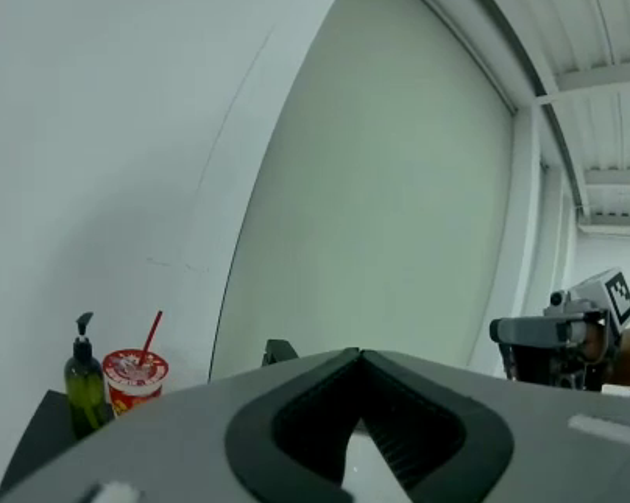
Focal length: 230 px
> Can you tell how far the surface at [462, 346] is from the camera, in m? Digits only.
1.201
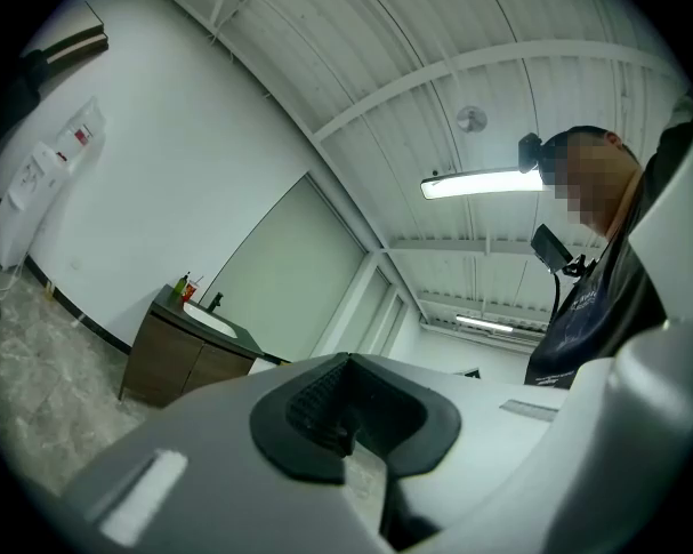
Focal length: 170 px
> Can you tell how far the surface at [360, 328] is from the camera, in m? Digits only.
2.972
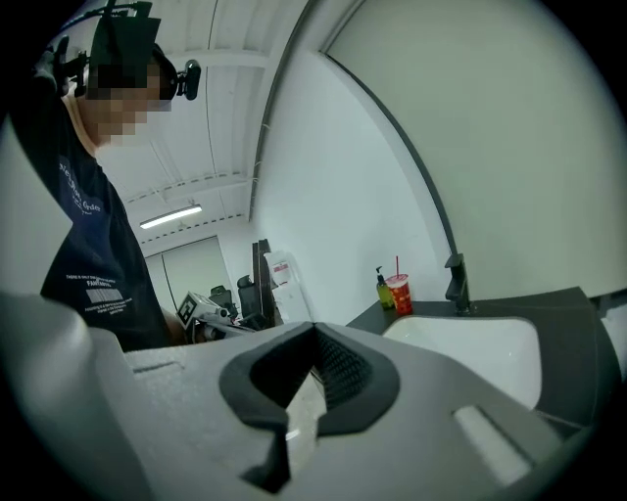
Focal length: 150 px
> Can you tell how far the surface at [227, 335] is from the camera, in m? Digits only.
0.219
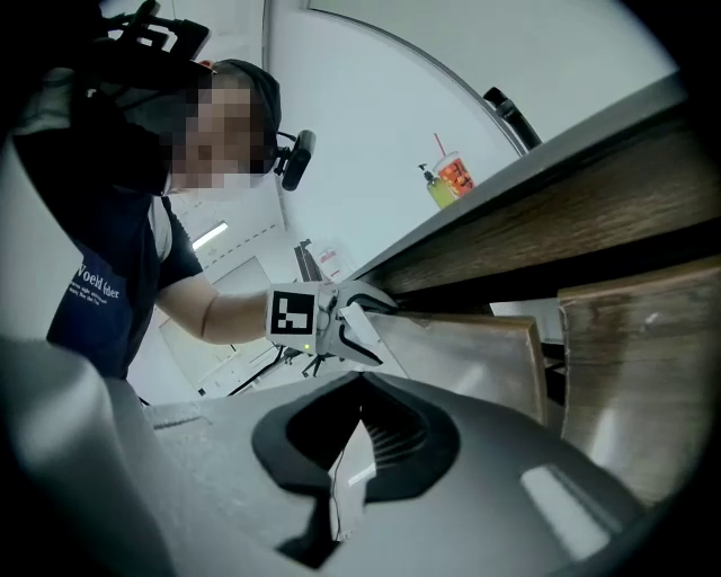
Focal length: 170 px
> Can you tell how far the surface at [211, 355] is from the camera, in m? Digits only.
2.976
